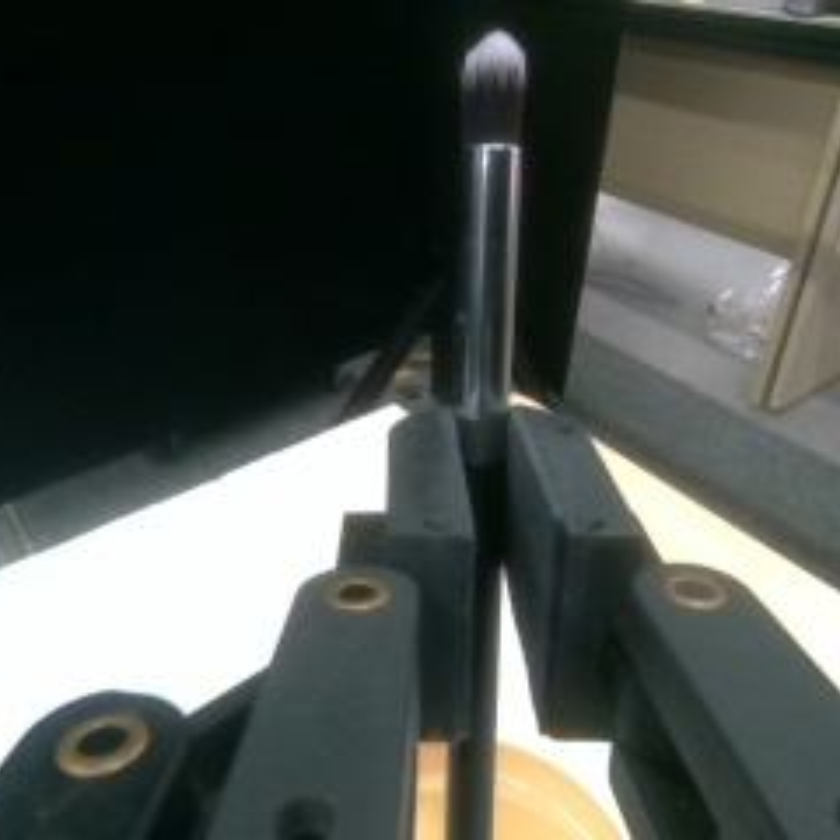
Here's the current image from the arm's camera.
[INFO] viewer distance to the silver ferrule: 82 millimeters
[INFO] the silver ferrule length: 35 millimeters
